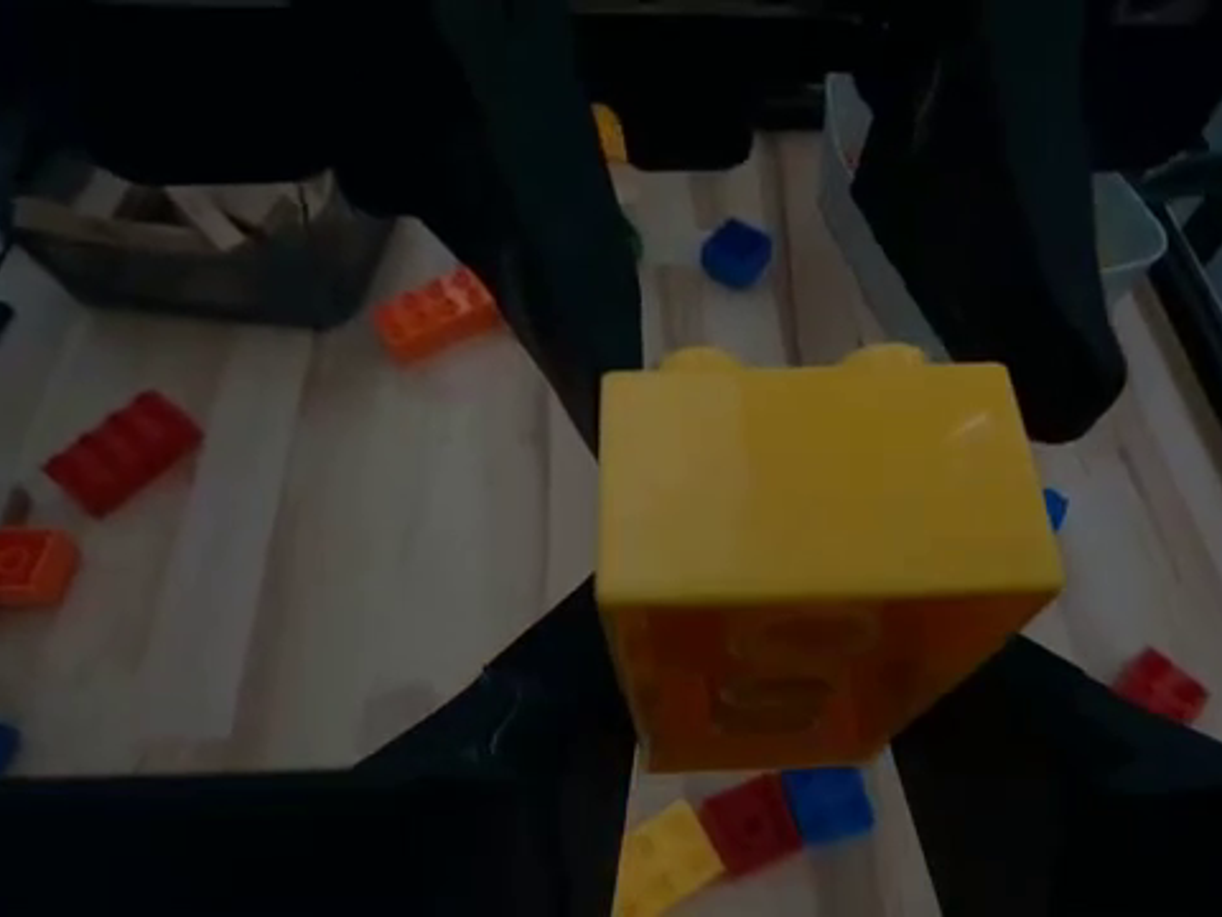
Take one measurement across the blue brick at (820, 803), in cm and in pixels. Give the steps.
Real span: about 3.2 cm
Edge pixels: (792, 812), (865, 790)
Span in pixels = sqrt((865 - 792)^2 + (812 - 790)^2) = 76 px
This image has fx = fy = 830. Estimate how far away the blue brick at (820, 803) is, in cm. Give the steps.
Distance = focal length * real span / span in pixels = 830 * 3.2 / 76 = 34.9 cm
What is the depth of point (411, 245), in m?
0.52
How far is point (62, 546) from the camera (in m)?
0.39
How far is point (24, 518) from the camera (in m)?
0.41
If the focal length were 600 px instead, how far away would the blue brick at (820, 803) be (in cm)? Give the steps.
Distance = focal length * real span / span in pixels = 600 * 3.2 / 76 = 25.3 cm
